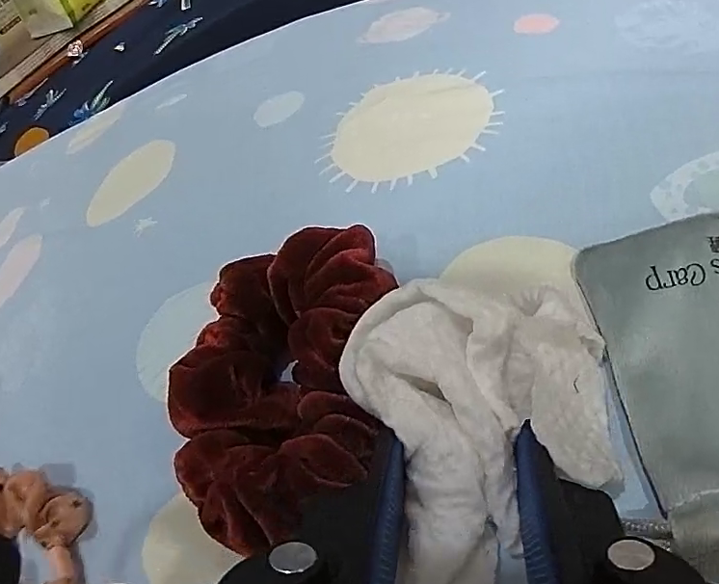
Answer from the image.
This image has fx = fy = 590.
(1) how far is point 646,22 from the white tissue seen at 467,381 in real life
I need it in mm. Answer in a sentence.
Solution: It's about 187 mm.
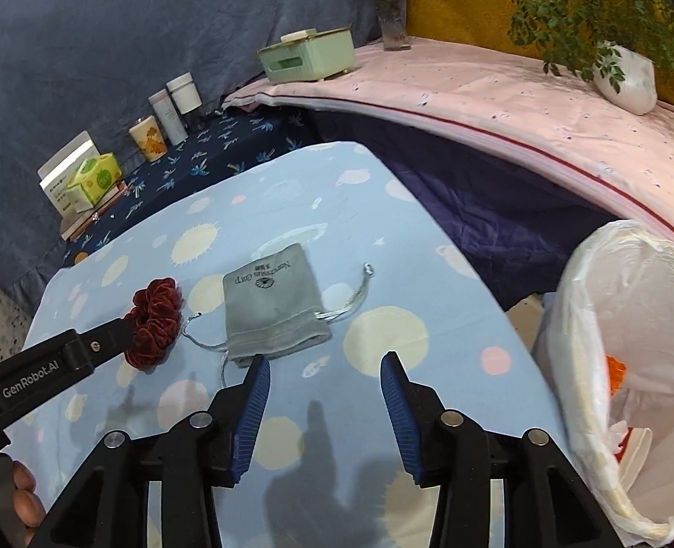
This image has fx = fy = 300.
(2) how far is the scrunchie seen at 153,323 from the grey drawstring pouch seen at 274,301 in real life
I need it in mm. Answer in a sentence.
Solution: It's about 107 mm.
